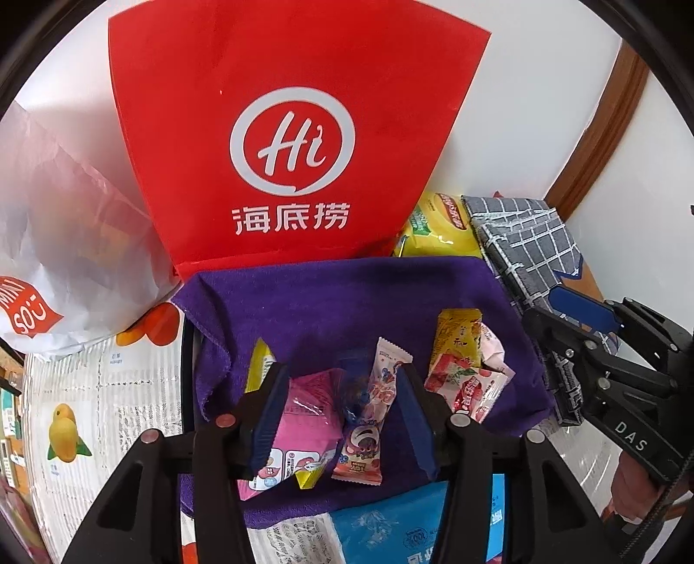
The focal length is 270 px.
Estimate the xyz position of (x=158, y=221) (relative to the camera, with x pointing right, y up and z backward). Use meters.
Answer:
(-0.141, 0.062, -0.163)

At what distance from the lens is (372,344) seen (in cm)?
24.8

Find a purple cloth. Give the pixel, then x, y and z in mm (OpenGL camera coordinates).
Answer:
(330,295), at (-12, 6, -265)

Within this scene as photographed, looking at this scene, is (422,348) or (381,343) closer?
(381,343)

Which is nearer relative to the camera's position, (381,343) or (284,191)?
(284,191)

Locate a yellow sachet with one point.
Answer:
(258, 369)

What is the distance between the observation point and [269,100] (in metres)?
0.12

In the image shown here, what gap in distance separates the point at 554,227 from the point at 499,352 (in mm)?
298

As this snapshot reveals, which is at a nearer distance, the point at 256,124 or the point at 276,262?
the point at 256,124

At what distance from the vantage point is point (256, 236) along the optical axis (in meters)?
0.21

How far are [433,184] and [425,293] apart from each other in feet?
0.59

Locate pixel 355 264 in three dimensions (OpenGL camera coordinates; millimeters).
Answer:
(12, 36, -259)

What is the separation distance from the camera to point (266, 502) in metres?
0.14

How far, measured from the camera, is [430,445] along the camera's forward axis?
0.07 meters

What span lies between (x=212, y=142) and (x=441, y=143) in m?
0.16

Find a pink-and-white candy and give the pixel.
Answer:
(373, 408)

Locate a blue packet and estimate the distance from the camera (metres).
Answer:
[391,521], 0.118 metres

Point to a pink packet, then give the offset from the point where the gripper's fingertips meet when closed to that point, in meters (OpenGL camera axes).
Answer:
(304, 412), offset (-0.022, -0.031, -0.017)

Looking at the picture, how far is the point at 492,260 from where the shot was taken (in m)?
0.31

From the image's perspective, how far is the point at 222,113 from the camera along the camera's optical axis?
0.379ft

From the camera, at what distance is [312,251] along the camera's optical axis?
0.24 metres

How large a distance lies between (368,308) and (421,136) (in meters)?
0.17
